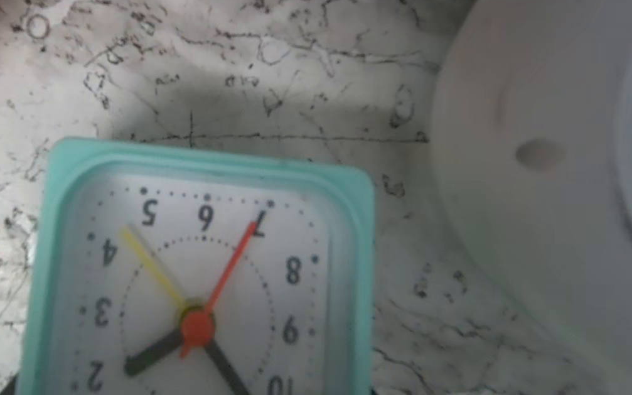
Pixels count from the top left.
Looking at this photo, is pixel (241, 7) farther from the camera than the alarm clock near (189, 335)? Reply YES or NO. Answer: YES
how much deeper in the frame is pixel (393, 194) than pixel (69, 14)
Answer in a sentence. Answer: The gap is 3.4 cm.
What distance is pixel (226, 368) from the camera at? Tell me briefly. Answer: 7.9 cm from the camera.
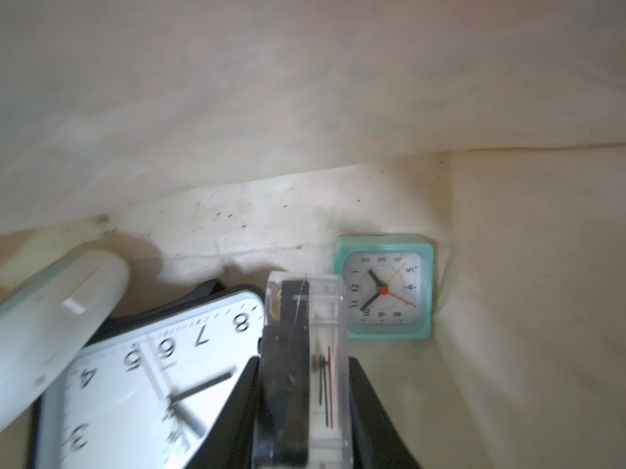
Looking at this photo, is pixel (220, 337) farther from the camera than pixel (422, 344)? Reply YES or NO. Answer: NO
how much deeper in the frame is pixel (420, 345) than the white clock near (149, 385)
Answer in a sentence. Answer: The gap is 4.1 cm.
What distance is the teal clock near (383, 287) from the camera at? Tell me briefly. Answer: 21.9 cm from the camera.
